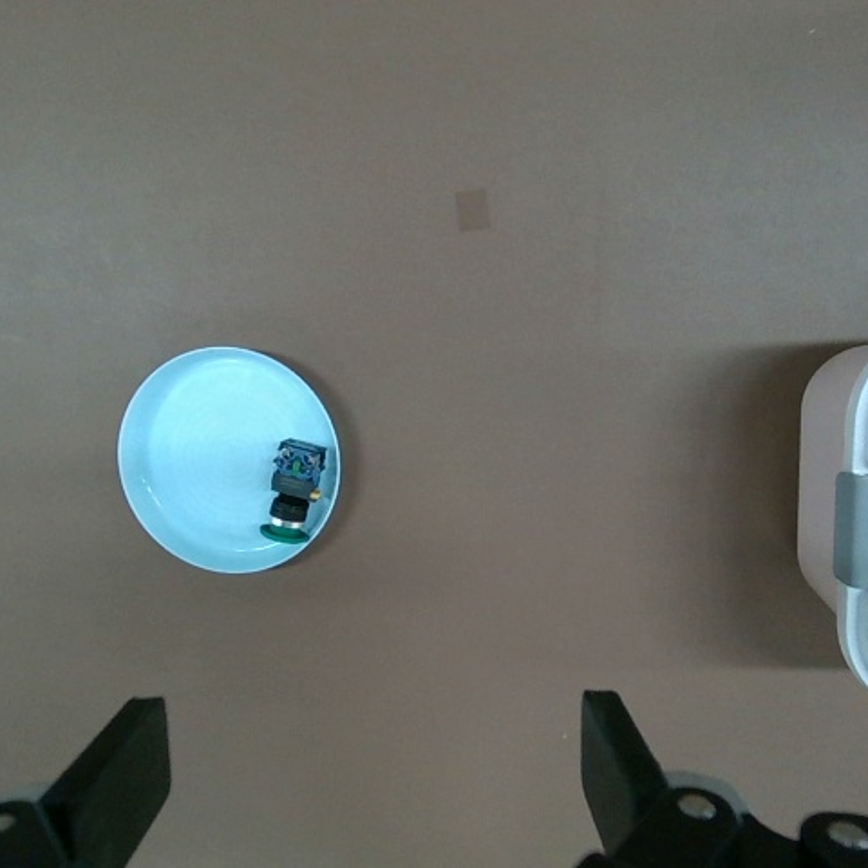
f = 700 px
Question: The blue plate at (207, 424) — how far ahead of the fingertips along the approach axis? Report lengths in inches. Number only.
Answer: 16.3

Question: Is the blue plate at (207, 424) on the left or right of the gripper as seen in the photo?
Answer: left

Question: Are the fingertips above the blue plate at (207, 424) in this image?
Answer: no

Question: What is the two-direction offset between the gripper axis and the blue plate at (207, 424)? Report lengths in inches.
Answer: 6.6 left, 1.6 up

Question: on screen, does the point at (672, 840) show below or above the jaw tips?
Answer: below

